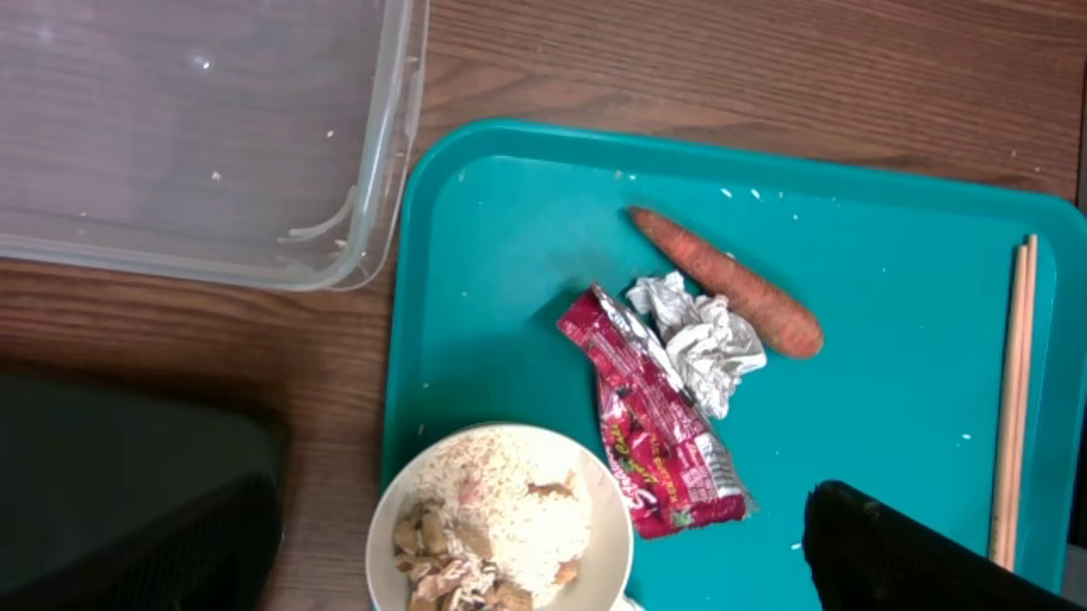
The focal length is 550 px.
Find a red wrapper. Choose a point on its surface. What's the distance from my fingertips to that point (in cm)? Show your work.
Where the fingertips would meet: pixel (539, 503), depth: about 9.5 cm
Red wrapper: pixel (670, 459), depth: about 27.1 cm
Forward = object depth - fingertip depth = 27.1 - 9.5 = 17.6 cm
Right of the fingertips: about 6.2 cm
Down from the fingertips: about 4.0 cm
Straight-line distance = sqrt(forward^2 + right^2 + down^2) = sqrt(17.6^2 + 6.2^2 + 4.0^2) = 19.1 cm
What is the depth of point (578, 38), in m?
0.28
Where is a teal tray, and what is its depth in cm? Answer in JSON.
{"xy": [885, 245], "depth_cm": 32.0}
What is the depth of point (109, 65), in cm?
24.9
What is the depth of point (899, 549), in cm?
7.2
